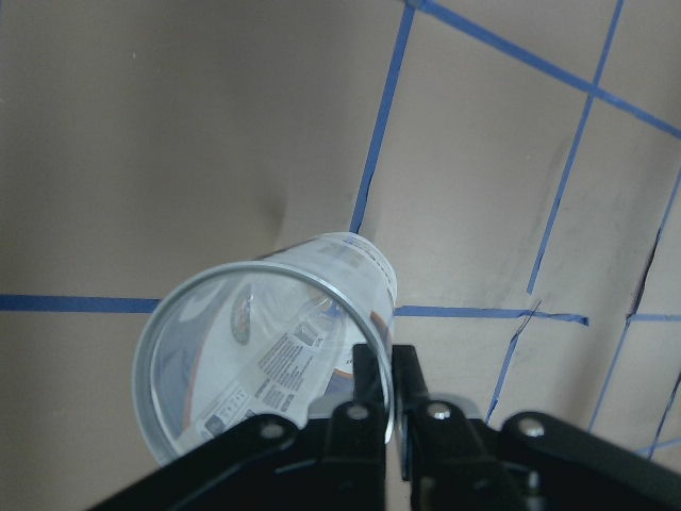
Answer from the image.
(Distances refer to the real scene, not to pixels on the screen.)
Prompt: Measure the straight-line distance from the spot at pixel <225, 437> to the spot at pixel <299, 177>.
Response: 26.3 centimeters.

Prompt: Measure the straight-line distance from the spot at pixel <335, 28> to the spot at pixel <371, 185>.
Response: 11.5 centimeters.

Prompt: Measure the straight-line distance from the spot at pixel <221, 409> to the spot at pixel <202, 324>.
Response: 3.4 centimeters.

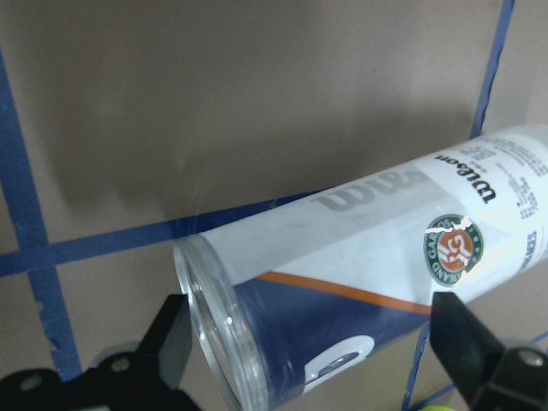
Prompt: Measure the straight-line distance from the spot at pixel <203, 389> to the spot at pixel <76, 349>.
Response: 7.9 centimeters.

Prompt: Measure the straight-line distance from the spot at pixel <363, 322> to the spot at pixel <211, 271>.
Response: 5.7 centimeters.

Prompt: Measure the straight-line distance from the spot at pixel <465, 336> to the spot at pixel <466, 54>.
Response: 16.3 centimeters.

